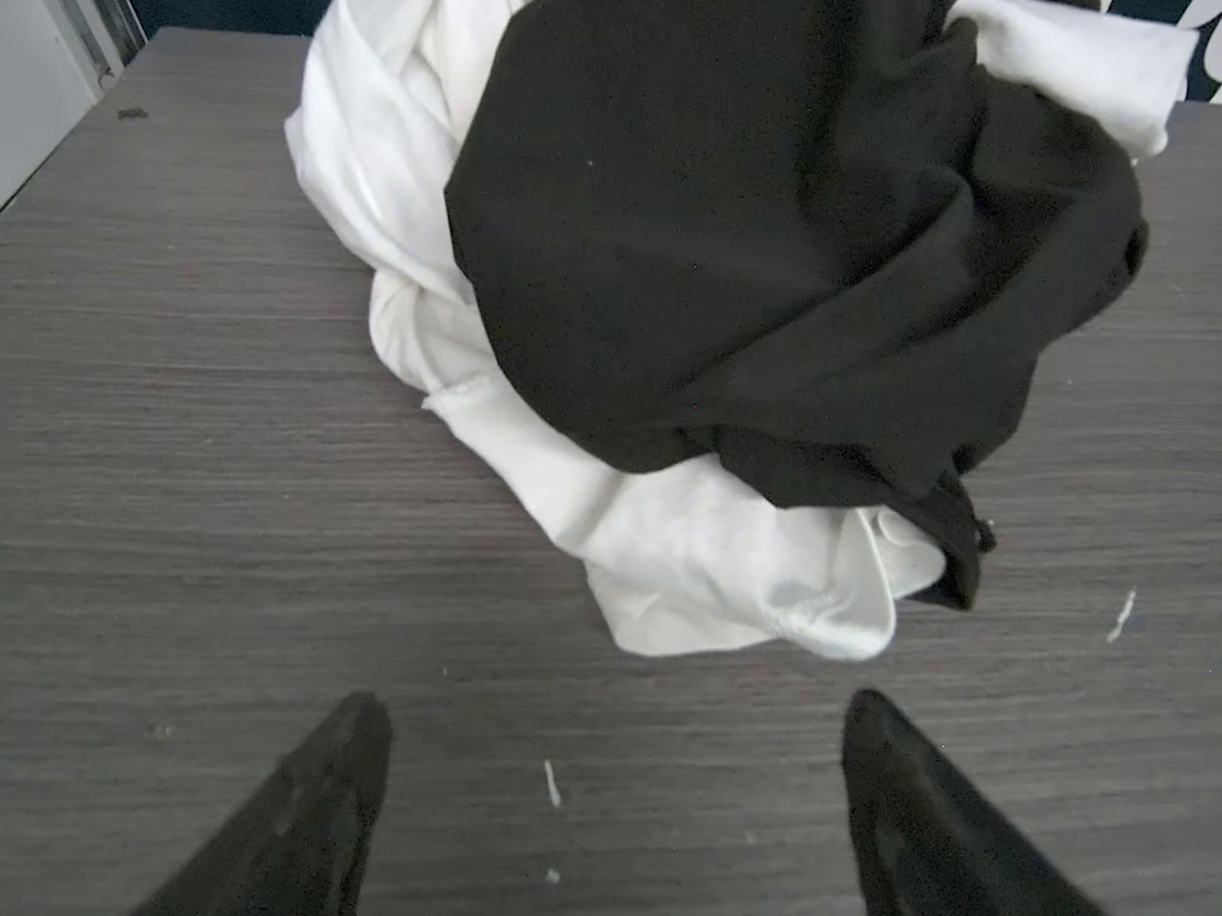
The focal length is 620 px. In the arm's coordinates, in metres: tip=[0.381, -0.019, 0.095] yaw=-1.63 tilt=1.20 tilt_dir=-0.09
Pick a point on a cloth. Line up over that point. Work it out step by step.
Cloth: at (710, 572)
Spot straight below the gripper: (573, 831)
Gap right in the image ≈ 0.035 m
Gap up in the image ≈ 0.050 m
Image right, in the arm's axes = (cos(yaw), sin(yaw)) = (cos(-1.63), sin(-1.63)) = (-0.059, -0.998)
Image up, in the arm's axes = (-sin(yaw), cos(yaw)) = (0.998, -0.059)
Move = gap right * image right + gap up * image up = 0.035 * (-0.059, -0.998) + 0.050 * (0.998, -0.059) = (0.048, -0.038) m
Target = tip + move = (0.381, -0.019) + (0.048, -0.038) = (0.429, -0.057) m
Length of the move = sqrt(0.048^2 + (-0.038)^2) = 0.061 m
Lined up to begin with (within 0.02 m)? 0.061 >= 0.02, so no
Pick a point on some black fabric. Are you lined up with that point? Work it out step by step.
Black fabric: at (784, 233)
Spot straight below the gripper: (573, 831)
Gap right in the image ≈ 0.048 m
Gap up in the image ≈ 0.108 m
Image right, in the arm's axes = (cos(yaw), sin(yaw)) = (cos(-1.63), sin(-1.63)) = (-0.059, -0.998)
Image up, in the arm's axes = (-sin(yaw), cos(yaw)) = (0.998, -0.059)
Move = gap right * image right + gap up * image up = 0.048 * (-0.059, -0.998) + 0.108 * (0.998, -0.059) = (0.105, -0.054) m
Target = tip + move = (0.381, -0.019) + (0.105, -0.054) = (0.486, -0.073) m
Length of the move = sqrt(0.105^2 + (-0.054)^2) = 0.118 m
Lined up (within 0.02 m)? 0.118 >= 0.02, so no
